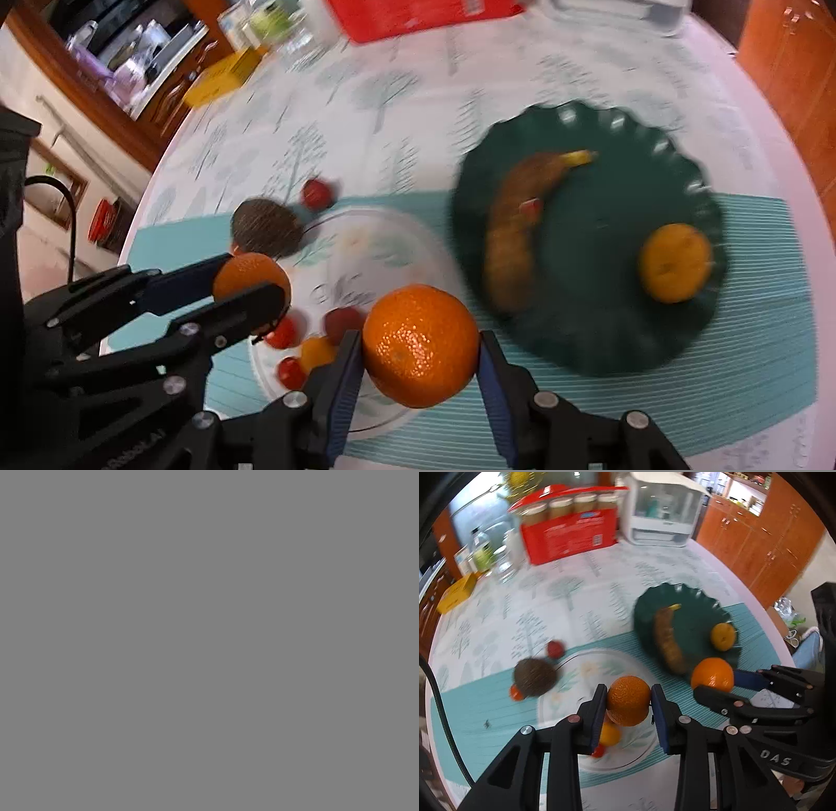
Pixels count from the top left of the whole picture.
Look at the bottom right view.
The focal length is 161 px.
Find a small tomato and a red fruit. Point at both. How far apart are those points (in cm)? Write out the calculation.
Small tomato: at (516, 693), depth ≈ 20.2 cm
Red fruit: at (555, 649), depth ≈ 24.4 cm
Gap across the image ≈ 9.1 cm
Depth gap = 24.4 − 20.2 = 4.2 cm
Distance = √(gap across the image² + depth gap²) = √(9.1² + 4.2²) = 10.0 cm
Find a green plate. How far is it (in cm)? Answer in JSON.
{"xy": [690, 603], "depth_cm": 34.2}
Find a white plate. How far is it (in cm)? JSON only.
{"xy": [637, 753], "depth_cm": 20.3}
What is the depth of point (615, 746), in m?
0.206
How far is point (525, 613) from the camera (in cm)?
30.0
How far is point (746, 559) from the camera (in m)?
1.217
